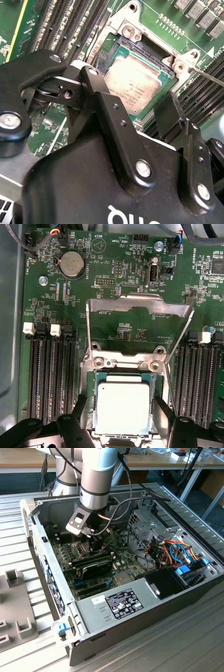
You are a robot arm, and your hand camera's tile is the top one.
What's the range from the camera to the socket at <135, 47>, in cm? 13.2 cm, roughly.
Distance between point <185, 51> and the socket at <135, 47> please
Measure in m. That's roughly 0.039 m.
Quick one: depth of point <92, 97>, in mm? About 94 mm.
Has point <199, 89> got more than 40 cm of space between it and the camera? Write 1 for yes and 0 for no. 0
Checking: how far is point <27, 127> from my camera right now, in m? Roughly 0.063 m.
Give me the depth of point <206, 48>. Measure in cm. Maybe 13.3 cm.
